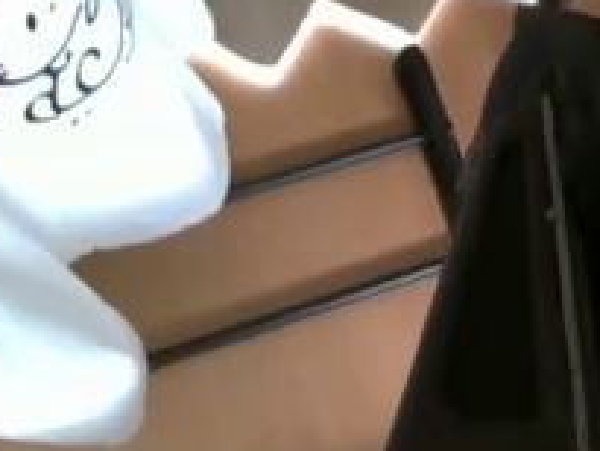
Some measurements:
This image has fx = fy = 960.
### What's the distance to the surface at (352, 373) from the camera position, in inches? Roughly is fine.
Around 45in

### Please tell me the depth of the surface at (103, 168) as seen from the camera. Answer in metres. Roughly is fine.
Around 0.66m

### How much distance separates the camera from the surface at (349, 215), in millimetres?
Around 1174mm

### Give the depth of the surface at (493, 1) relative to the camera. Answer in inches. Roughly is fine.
Around 49in

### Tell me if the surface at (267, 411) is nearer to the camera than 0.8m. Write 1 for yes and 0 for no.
0

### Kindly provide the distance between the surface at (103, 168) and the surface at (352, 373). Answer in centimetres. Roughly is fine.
Around 55cm

